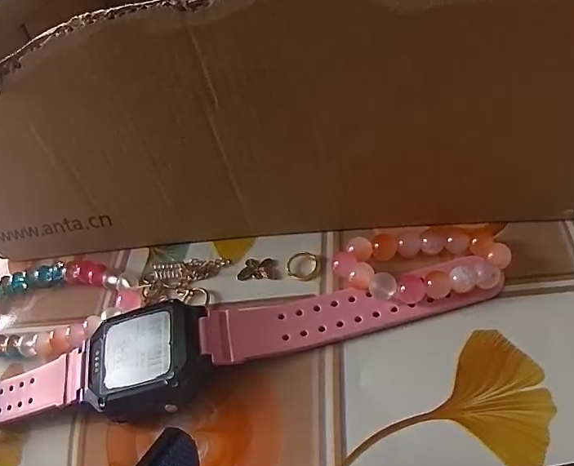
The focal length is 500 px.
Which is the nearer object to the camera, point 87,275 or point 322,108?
point 322,108

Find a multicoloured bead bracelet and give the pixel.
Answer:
(36, 305)

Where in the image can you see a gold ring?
(301, 265)

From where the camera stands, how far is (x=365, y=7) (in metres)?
0.128

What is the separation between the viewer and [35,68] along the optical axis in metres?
0.155

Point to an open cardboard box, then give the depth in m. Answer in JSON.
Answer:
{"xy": [290, 108], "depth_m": 0.159}

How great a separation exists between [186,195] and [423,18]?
0.364 feet

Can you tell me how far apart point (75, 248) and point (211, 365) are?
0.105m

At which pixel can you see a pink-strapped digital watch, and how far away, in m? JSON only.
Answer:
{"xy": [193, 343], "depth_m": 0.170}

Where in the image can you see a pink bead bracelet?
(420,265)

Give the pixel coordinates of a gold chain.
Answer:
(180, 277)

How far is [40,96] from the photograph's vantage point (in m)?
0.165

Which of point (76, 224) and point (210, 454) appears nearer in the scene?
point (210, 454)

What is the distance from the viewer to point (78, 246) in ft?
0.745

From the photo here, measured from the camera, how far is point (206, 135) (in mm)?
171

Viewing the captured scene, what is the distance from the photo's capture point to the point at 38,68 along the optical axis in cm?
15.5

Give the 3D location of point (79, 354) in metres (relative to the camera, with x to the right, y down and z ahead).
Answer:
(-0.082, 0.044, 0.179)

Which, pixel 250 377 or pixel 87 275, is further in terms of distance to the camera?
pixel 87 275

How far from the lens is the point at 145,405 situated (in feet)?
0.529

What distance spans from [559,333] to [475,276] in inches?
1.39

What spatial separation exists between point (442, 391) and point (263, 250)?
9.2 cm

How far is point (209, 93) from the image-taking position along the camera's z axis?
15.8cm

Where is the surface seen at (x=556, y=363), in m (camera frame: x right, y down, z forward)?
(0.085, 0.041, 0.138)
